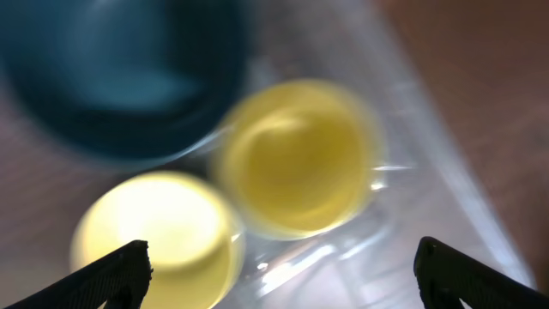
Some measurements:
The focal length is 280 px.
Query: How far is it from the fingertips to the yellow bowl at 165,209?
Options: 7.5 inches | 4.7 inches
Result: 7.5 inches
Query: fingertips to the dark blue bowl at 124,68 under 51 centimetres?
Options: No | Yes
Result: Yes
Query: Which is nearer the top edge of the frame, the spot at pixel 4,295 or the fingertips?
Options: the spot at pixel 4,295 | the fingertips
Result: the fingertips
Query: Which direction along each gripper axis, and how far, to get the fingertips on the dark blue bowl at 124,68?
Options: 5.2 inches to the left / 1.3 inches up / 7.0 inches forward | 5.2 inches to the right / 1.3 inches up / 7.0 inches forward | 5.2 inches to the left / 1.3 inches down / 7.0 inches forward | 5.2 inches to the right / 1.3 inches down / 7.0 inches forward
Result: 5.2 inches to the left / 1.3 inches up / 7.0 inches forward
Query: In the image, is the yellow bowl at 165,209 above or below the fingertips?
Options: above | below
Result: above
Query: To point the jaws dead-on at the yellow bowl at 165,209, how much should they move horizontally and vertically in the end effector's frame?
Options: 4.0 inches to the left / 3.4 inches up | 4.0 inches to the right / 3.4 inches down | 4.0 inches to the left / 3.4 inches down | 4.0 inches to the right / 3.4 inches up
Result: 4.0 inches to the left / 3.4 inches down
